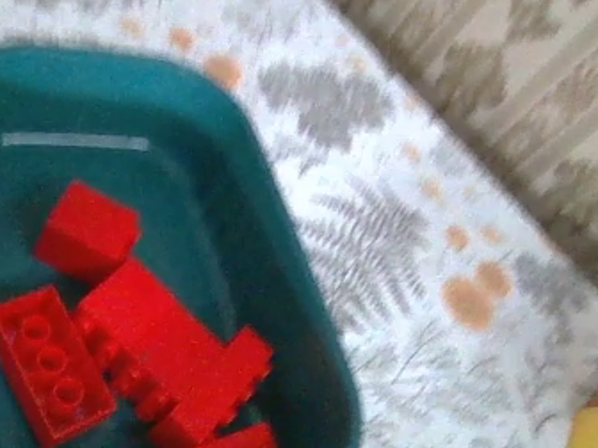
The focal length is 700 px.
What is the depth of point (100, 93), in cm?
38.9
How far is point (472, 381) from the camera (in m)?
0.437
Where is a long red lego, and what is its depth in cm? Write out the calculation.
Pixel: (56, 379)
Edges: (12, 298), (82, 432)
Apparent size = sqrt((82 - 12)**2 + (432 - 298)**2) = 151 px
Actual size ~ 6.7 cm
Distance from the camera = focal length * actual size / apparent size = 700 * 6.7 / 151 = 31.1 cm
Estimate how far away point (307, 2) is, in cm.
62.2
